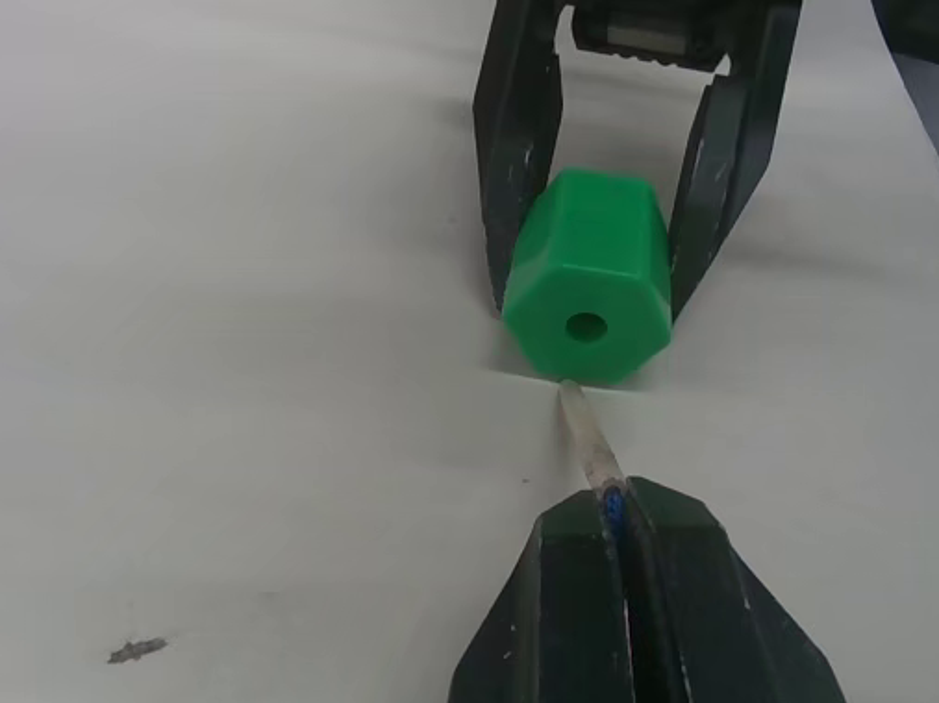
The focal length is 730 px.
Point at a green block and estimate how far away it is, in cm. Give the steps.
Position in the image: (588, 304)
Opposite edges: (579, 380), (605, 174)
Apparent span = √((605 − 579)² + (380 − 174)²) = 208 px
Actual span ≈ 4.0 cm
Distance from the camera = focal length × actual span ÷ apparent span = 730 × 4.0 ÷ 208 = 14.0 cm
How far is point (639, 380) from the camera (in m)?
0.148
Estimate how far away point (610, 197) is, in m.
0.139
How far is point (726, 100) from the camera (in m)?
0.142
